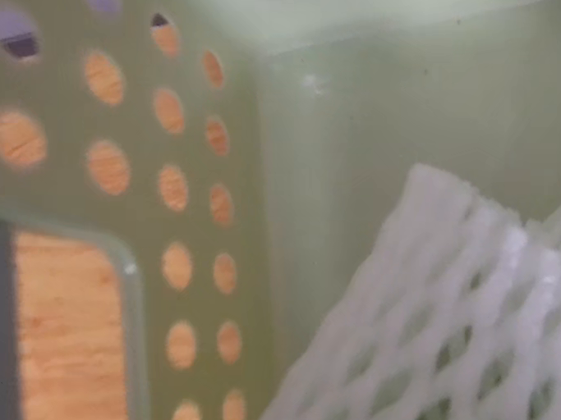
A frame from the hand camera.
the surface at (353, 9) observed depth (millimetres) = 133
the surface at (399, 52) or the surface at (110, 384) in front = surface at (399, 52)
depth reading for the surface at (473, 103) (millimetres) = 124
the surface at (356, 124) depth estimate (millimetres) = 136
